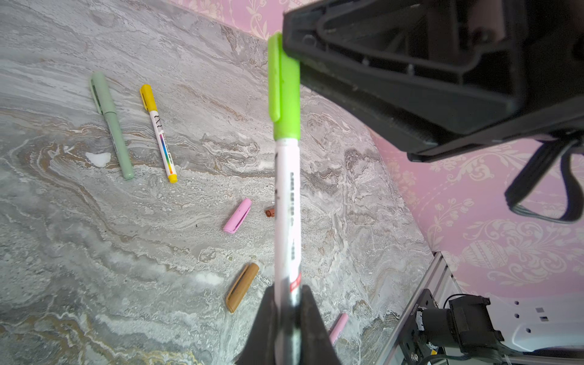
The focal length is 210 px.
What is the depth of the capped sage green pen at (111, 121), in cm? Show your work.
True size ≈ 13.6 cm
Endpoints: (94, 73), (132, 178)
Size in the image = √((132 - 94)² + (178 - 73)²) = 112 px
Distance = focal length × true size / size in the image = 210 × 13.6 / 112 = 25.5 cm
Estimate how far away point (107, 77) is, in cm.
27.4
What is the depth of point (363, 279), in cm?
40.8
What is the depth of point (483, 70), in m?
0.066
